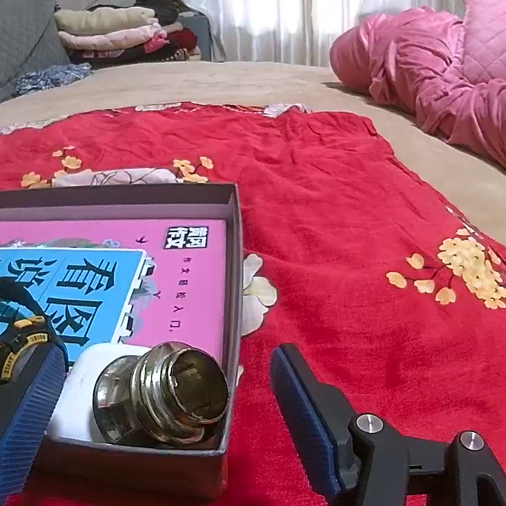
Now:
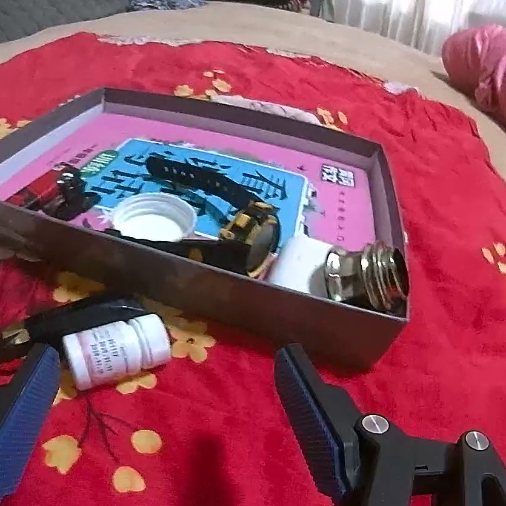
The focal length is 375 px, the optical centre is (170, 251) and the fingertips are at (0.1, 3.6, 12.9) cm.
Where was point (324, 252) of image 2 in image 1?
[101, 371]
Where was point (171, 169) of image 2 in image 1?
out of view
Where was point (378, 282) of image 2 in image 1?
[153, 410]
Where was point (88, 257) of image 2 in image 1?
out of view
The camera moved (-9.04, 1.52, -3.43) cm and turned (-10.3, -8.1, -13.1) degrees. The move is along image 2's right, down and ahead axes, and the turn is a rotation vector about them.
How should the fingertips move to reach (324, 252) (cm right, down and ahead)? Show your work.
In image 1: (101, 371)
Lens distortion: small
Corrected for the turn = (101, 371) rotated by (10.3, 8.1, 13.1) degrees = (140, 287)
Shift in x = 140 - 324 = -184 px
Pixels from centre = 140 - 170 = -30 px
Depth = (focal length × move right - pixels from centre × move ahead) / shift = (375 × (-9.04) - (-30) × (-3.43)) / (-184) = (-3390 - 102.9) / (-184) = -3492.9 / (-184) = 19.0 cm
Right of the camera ≈ 8.3 cm
Down from the camera ≈ 0.1 cm
From the fingertips = (right, down, depth) - fingertips = (8.3, 0.1, 19.0) - (0.1, 3.6, 12.9) = (8.2, -3.5, 6.1) cm
Would closing now pinch that exact spot? no
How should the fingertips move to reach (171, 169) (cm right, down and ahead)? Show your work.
In image 1: out of view, so can't triangulate
Depth by eye ≈ 27.4 cm
Right of the camera = (x - centre x) × depth / focal length = (171 - 170) × 27.4 / 375 = 0.1 cm
Down from the camera = (y - centre y) × depth / focal length = (169 - 251) × 27.4 / 375 = -6.0 cm
From the fingertips = (right, down, depth) - fingertips = (0.1, -6.0, 27.4) - (0.1, 3.6, 12.9) = (0.0, -9.6, 14.5) cm
Would closing now pinch that exact spot? no
